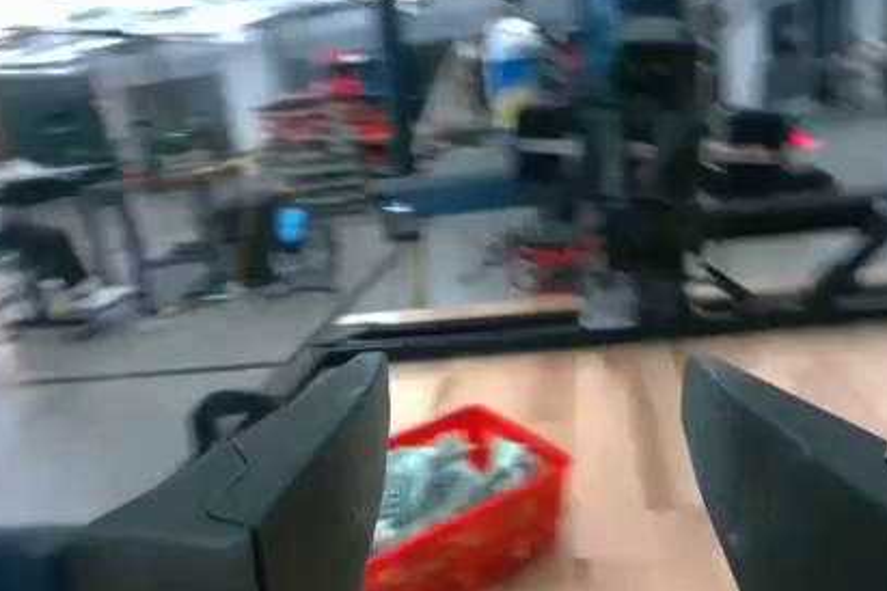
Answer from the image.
approach-axis distance from the gripper tips to the red basket seen at 484,544 (millimeters) ... 205
gripper lateral delta to the red basket seen at 484,544 (millimeters) ... left by 6
wrist frame vert delta from the gripper axis to the red basket seen at 484,544 (millimeters) ... down by 216
